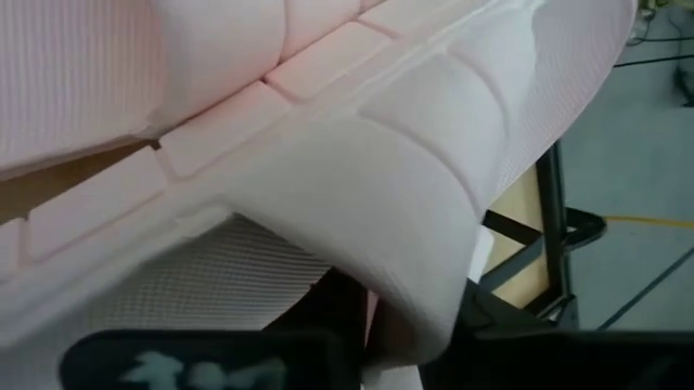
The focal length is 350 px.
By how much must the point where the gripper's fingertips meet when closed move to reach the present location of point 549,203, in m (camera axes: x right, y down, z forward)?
(0.232, -0.010, 0.312)

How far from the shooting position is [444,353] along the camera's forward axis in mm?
67

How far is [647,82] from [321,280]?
237.7 centimetres

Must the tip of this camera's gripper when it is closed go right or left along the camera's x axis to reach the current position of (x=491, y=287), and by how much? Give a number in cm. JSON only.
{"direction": "right", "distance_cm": 15.4}

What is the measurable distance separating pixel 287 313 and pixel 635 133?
7.809 ft

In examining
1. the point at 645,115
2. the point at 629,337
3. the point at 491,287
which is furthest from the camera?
the point at 645,115

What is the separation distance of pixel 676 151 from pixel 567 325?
230.8 centimetres

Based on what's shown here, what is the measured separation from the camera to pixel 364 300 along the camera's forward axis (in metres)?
0.074

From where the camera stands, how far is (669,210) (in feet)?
7.094

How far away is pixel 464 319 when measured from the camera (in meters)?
0.062

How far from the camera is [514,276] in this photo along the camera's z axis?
41.7 cm

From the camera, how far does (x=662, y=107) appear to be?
1876 millimetres

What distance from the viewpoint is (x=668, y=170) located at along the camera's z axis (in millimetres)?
2050

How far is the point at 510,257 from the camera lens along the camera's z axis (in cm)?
40.9

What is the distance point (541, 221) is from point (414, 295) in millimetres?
423

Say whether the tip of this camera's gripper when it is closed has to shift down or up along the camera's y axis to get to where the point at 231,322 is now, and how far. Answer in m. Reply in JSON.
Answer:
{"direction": "down", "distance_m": 0.027}

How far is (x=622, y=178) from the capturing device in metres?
1.893

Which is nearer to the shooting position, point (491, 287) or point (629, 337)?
point (629, 337)

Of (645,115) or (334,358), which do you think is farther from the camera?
(645,115)

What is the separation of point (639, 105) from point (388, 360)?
2342mm

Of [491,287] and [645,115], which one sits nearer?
[491,287]

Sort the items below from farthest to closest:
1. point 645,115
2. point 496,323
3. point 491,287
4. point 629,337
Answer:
point 645,115
point 491,287
point 496,323
point 629,337

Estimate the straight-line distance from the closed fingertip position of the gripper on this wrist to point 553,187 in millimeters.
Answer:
391

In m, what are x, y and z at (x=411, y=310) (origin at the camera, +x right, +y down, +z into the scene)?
(0.012, 0.022, 0.068)

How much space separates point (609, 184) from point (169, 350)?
7.584ft

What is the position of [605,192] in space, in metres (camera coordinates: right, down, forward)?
(1.378, -0.023, 1.861)

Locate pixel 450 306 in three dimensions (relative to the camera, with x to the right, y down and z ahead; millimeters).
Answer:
(19, 21, 66)
